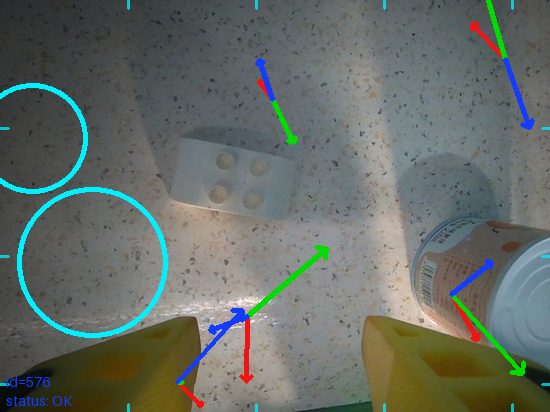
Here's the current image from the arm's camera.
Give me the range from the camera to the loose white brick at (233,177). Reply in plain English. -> About 6.3 in.
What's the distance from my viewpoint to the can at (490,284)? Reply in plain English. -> Close to 6.0 in.
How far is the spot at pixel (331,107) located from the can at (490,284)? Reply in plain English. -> My estimate is 4.7 in.
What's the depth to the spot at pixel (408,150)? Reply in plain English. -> 7.8 in.
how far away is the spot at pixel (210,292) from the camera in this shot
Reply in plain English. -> Somewhere near 7.4 in.
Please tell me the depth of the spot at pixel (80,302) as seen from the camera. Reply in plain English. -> Roughly 6.9 in.
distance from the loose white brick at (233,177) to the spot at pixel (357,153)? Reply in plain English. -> It comes to 3.0 in.
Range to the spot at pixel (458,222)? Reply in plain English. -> The spot at pixel (458,222) sits about 7.9 in away.
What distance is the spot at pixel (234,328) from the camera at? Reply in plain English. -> Looks like 7.6 in.
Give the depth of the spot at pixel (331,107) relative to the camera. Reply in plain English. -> It's roughly 7.4 in from the lens.
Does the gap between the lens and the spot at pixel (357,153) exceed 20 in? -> no
